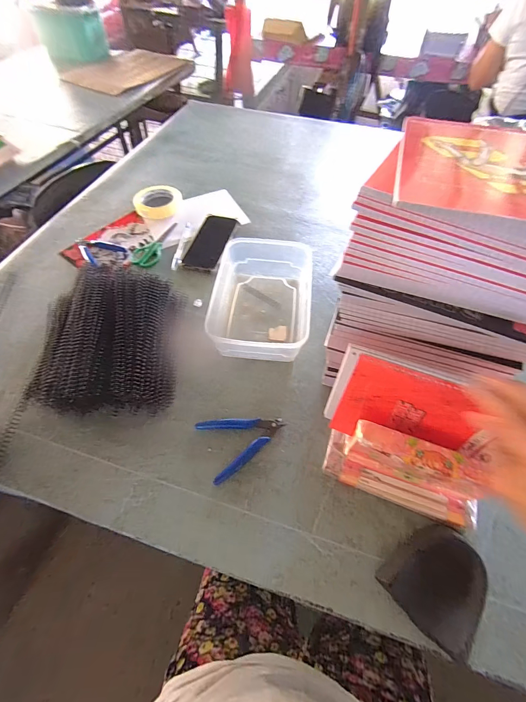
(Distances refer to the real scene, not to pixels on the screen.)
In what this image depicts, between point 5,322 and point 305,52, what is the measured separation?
1956 mm

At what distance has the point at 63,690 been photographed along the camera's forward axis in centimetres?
96.8

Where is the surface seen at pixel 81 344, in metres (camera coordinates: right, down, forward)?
(-0.256, -0.010, 0.463)

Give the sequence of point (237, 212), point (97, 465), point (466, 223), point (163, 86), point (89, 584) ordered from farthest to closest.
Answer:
1. point (163, 86)
2. point (89, 584)
3. point (237, 212)
4. point (97, 465)
5. point (466, 223)

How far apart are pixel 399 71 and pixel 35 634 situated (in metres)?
2.772

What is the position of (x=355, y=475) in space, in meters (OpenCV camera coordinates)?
(0.118, 0.157, 0.410)

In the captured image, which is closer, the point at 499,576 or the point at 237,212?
the point at 499,576

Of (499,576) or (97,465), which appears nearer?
(499,576)

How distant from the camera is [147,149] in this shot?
95.9 centimetres

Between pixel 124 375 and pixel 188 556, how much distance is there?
0.240m

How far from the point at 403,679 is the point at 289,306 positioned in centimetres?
56.5

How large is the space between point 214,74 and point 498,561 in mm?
2739

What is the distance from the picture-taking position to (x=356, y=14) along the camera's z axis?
4.802 feet

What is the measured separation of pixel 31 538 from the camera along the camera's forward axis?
1199mm

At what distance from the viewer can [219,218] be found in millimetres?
728

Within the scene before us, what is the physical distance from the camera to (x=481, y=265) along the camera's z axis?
0.263m

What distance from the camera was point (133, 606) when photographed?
3.588ft

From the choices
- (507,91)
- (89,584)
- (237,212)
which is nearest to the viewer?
(237,212)

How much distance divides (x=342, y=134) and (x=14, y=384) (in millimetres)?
1121

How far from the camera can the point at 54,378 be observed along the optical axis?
447 mm

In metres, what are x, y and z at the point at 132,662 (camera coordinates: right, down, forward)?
(-0.404, 0.964, 1.032)

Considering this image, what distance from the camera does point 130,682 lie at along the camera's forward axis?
3.306 ft

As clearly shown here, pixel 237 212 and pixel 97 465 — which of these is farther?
pixel 237 212
